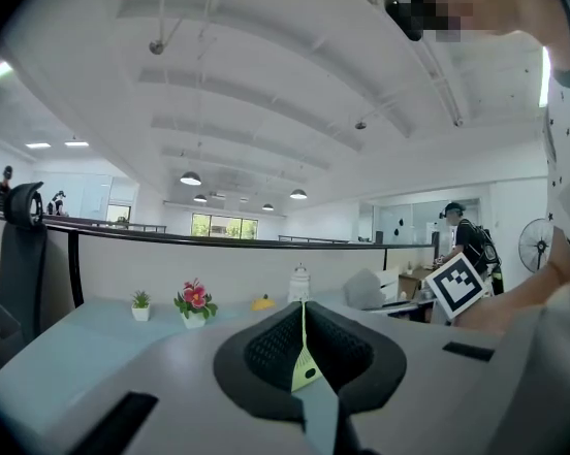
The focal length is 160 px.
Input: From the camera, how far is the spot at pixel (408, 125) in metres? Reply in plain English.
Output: The spot at pixel (408, 125) is at a depth of 2.50 m.
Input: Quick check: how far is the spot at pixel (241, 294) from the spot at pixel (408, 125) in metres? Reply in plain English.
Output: The direct distance between the spot at pixel (241, 294) and the spot at pixel (408, 125) works out to 4.34 m.
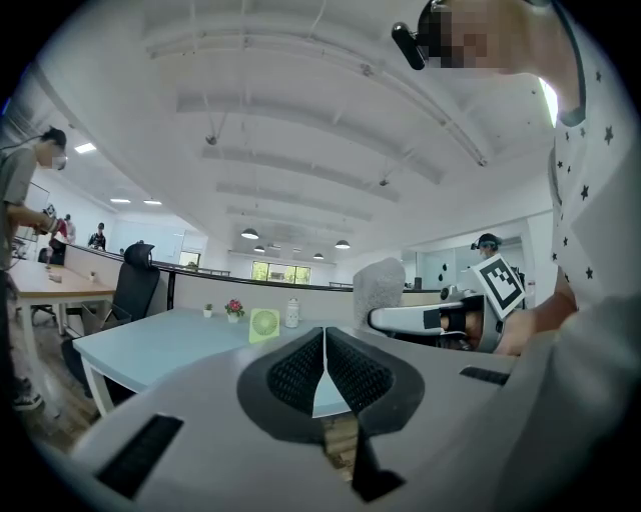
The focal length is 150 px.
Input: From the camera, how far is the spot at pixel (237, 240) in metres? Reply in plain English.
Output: The spot at pixel (237, 240) is at a depth of 5.74 m.
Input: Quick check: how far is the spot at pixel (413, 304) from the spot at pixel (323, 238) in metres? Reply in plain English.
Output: The direct distance between the spot at pixel (413, 304) and the spot at pixel (323, 238) works out to 5.21 m.
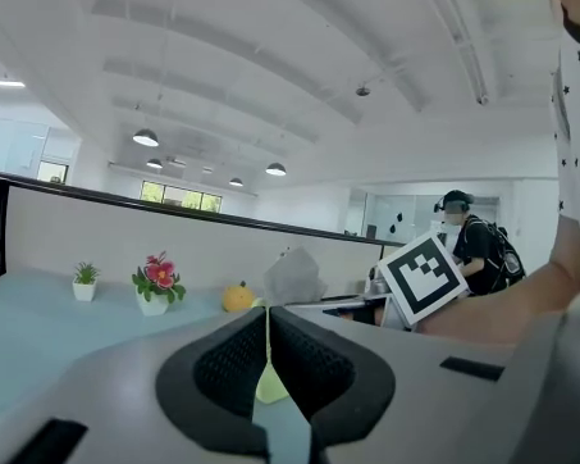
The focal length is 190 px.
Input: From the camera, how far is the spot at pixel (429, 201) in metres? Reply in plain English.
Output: The spot at pixel (429, 201) is at a depth of 4.47 m.
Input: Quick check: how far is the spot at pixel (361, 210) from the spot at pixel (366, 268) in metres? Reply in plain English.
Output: The direct distance between the spot at pixel (361, 210) and the spot at pixel (366, 268) works out to 4.43 m.
